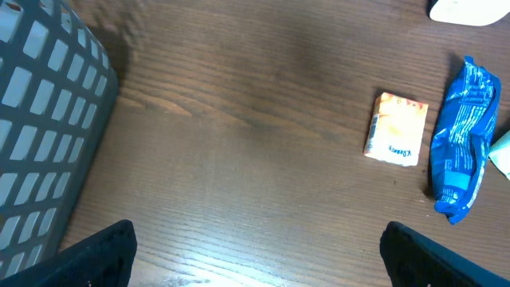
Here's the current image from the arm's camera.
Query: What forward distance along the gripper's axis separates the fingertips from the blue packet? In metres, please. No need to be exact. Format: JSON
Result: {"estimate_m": 0.21}
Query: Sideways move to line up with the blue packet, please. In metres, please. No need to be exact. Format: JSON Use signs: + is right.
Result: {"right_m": 0.24}
